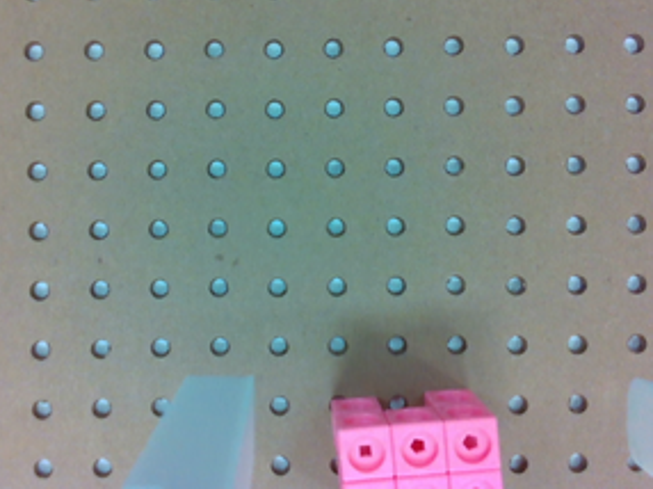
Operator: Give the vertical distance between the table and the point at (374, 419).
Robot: 29 mm
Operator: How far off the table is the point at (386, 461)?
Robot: 37 mm
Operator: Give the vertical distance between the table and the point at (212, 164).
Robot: 0 mm
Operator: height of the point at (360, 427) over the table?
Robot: 36 mm
